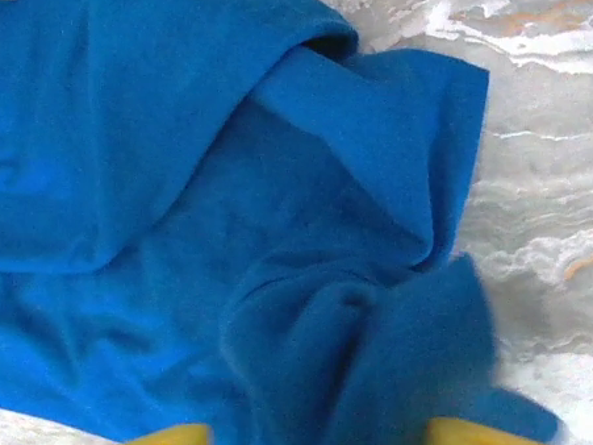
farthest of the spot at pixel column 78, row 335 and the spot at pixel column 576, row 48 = spot at pixel column 78, row 335
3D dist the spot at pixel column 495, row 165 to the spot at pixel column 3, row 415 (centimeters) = 30
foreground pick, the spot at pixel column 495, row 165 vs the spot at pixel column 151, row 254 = spot at pixel column 495, row 165
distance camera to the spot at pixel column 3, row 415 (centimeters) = 30
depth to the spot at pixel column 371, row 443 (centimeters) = 9
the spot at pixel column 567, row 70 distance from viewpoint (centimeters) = 20
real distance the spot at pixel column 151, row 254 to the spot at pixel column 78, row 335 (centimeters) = 6
